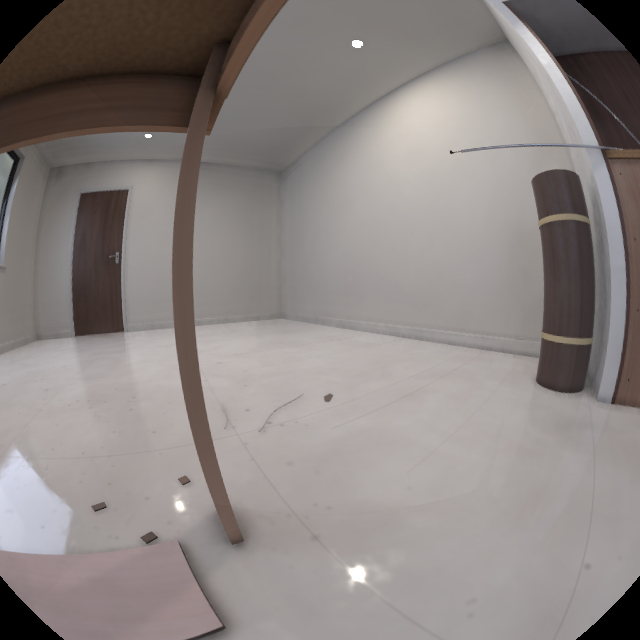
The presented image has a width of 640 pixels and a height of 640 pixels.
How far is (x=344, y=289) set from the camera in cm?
261.9

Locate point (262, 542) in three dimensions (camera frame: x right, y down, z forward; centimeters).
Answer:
(-9.1, 35.1, 27.0)

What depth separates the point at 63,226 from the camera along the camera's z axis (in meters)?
1.855

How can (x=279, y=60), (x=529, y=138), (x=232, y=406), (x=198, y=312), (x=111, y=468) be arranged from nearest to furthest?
(x=111, y=468) → (x=232, y=406) → (x=529, y=138) → (x=279, y=60) → (x=198, y=312)

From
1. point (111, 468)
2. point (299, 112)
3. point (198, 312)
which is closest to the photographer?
point (111, 468)

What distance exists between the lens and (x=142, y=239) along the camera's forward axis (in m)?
2.612

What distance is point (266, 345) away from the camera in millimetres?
1838

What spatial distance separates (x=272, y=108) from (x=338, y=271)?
2.061 meters

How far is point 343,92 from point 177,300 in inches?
110.24

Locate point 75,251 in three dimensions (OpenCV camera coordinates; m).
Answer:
(-3.257, -0.912, 2.038)

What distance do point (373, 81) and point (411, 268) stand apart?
193.5cm

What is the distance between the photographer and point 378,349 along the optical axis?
1621mm

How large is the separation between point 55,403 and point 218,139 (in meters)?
3.308

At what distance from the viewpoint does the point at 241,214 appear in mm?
3394

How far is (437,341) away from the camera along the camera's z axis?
68.15 inches

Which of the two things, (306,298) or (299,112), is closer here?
(299,112)

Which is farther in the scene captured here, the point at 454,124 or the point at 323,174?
the point at 323,174

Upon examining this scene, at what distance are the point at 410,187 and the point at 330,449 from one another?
2.024 metres

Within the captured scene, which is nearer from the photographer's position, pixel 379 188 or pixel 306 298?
pixel 379 188

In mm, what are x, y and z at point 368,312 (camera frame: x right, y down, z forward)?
(468, -72, 2351)

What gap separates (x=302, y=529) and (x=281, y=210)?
4.075m

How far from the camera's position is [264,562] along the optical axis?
23.0cm

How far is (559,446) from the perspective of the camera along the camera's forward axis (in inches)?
14.08
